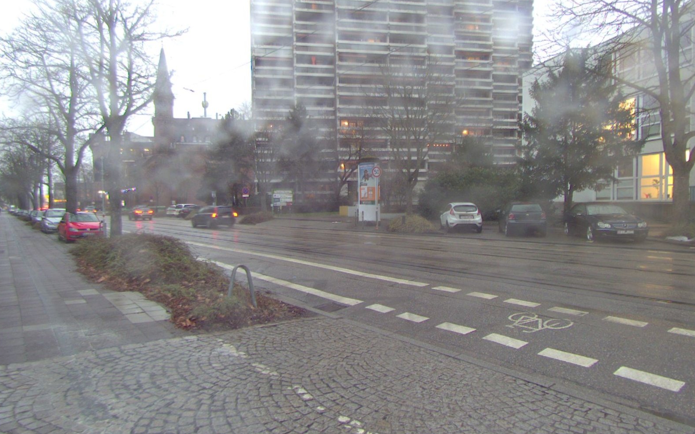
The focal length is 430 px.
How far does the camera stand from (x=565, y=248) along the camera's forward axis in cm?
1319

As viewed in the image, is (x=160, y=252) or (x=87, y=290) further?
(x=160, y=252)

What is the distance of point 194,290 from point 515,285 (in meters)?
5.69

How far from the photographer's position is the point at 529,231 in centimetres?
1904

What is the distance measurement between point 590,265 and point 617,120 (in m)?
15.2

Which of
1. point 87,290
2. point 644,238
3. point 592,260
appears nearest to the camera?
point 87,290

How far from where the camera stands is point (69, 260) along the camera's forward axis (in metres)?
11.3

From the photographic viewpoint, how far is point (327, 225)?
27235 mm

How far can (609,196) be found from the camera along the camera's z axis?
100ft

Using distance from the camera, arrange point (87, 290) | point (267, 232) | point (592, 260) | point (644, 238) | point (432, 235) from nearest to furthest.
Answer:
1. point (87, 290)
2. point (592, 260)
3. point (644, 238)
4. point (432, 235)
5. point (267, 232)

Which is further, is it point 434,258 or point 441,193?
point 441,193

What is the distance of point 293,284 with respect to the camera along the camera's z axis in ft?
28.2

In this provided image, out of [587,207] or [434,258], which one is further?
[587,207]

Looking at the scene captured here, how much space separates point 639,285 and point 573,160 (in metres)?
15.8

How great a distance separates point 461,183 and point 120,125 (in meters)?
20.8

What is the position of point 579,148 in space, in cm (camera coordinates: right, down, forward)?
(1266, -360, 2425)

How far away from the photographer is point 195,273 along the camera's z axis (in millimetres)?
8571

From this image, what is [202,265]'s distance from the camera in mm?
9973

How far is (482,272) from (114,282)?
726cm

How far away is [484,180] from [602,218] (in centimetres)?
1399

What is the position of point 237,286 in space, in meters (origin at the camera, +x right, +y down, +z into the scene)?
(-1.97, 1.20, 7.62)

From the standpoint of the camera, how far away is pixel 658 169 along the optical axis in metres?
27.2

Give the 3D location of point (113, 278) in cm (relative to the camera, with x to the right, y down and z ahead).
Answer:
(-458, 116, 821)
